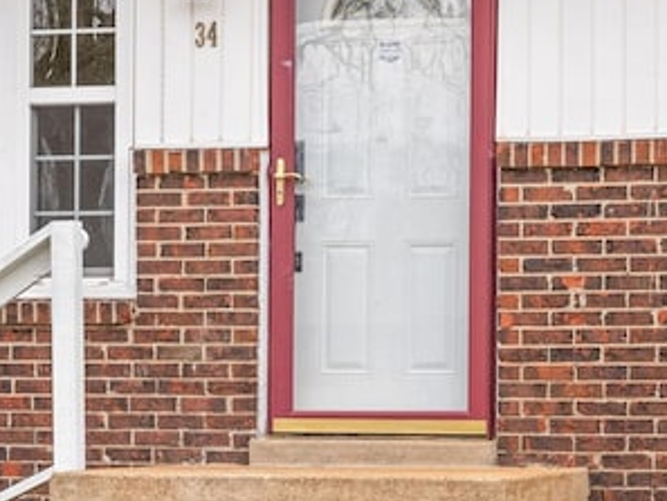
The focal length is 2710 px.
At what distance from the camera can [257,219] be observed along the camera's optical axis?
11.2 meters

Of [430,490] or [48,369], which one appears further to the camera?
[48,369]

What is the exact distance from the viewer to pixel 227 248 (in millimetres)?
11194

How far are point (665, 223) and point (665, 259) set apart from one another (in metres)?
0.14

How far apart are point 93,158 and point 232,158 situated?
0.68 meters

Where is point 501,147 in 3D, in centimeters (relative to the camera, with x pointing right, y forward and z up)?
(67, 1084, 41)

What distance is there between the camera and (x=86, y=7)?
453 inches

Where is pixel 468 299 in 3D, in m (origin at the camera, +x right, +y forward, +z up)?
(0.55, 10.99, -0.20)

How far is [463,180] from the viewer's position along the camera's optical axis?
11.0 meters

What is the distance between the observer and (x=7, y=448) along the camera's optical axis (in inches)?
450

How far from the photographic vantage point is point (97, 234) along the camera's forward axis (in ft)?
37.7

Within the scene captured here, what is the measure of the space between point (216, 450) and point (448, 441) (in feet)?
3.23

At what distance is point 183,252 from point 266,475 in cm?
168

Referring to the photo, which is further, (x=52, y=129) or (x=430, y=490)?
(x=52, y=129)

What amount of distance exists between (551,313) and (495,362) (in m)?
0.31

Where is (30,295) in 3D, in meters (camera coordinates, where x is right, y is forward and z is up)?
(-1.29, 11.51, -0.19)

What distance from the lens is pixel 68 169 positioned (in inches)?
454

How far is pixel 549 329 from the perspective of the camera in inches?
426

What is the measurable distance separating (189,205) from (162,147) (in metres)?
0.27

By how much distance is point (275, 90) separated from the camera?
36.6ft
